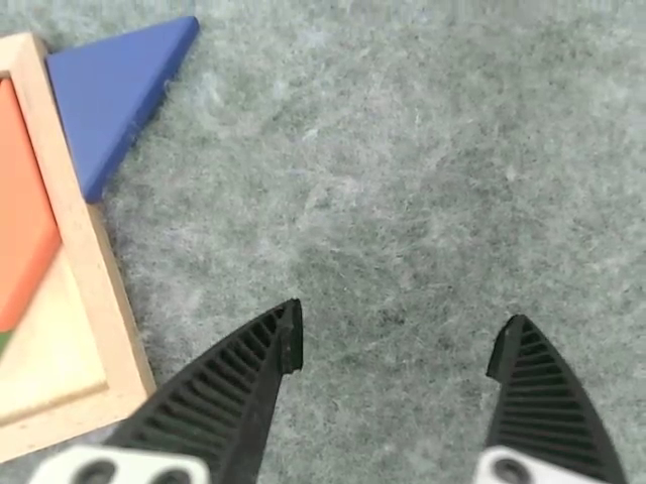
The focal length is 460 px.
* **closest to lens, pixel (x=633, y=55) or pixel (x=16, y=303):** pixel (x=16, y=303)
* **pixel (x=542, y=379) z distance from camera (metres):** 0.102
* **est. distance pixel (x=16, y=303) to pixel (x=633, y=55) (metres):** 0.226
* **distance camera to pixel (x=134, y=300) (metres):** 0.150
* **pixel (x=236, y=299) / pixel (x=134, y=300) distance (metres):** 0.033
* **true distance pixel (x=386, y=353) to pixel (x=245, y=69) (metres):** 0.108
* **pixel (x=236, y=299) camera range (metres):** 0.152
